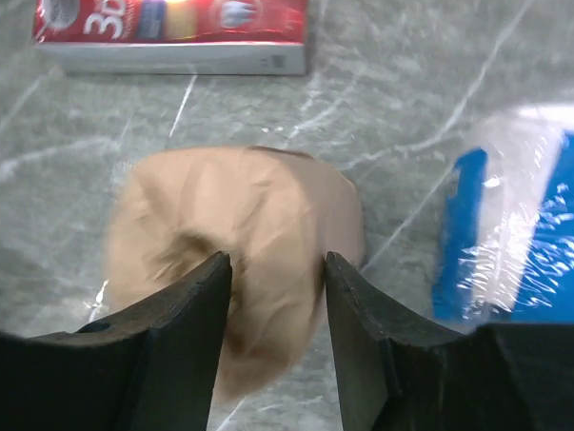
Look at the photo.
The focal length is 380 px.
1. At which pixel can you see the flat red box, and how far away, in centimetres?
(173, 26), 26.1 centimeters
